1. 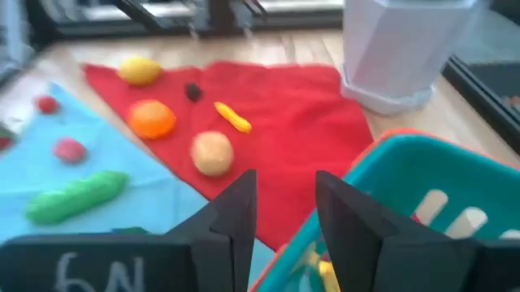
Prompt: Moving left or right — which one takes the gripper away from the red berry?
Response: Right

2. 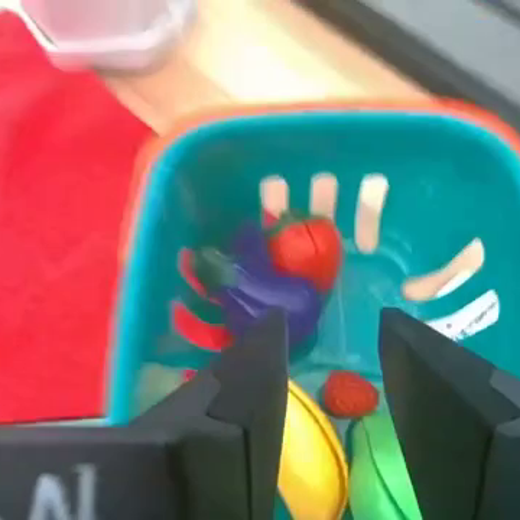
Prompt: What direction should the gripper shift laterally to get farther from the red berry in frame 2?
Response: Left

